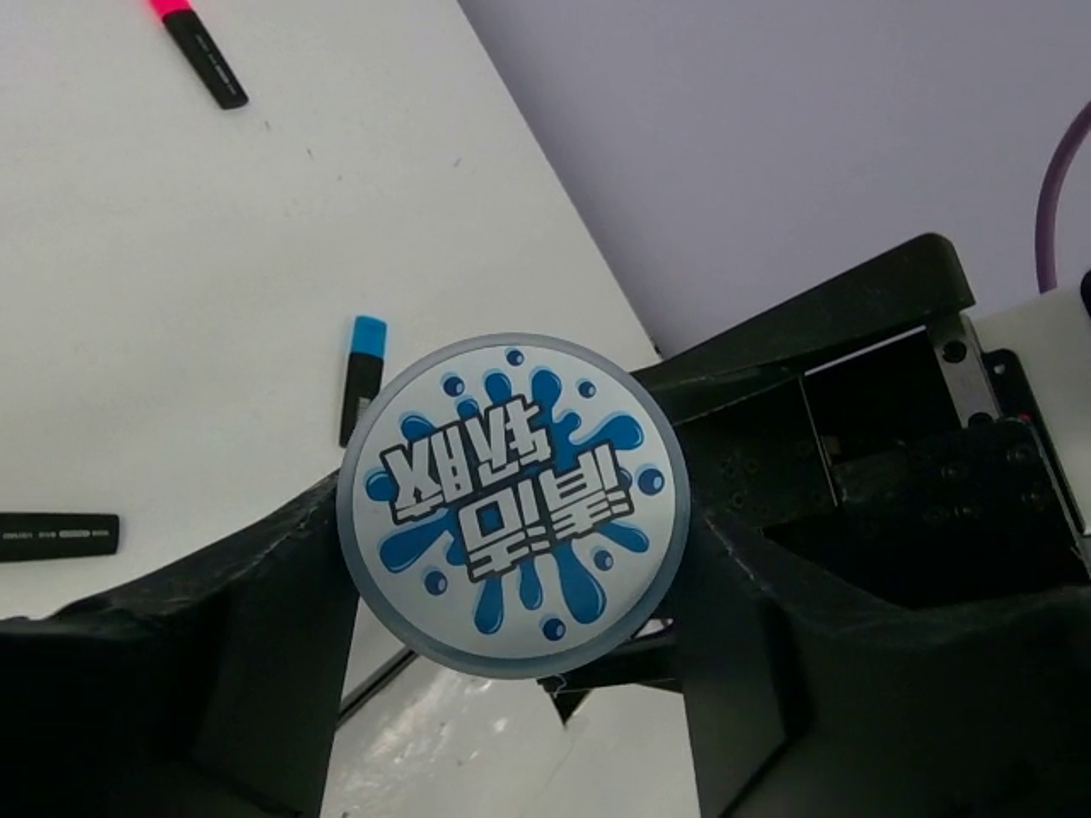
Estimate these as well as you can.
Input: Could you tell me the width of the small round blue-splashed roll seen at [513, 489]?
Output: 0.063 m
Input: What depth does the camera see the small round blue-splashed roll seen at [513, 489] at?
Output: 0.121 m
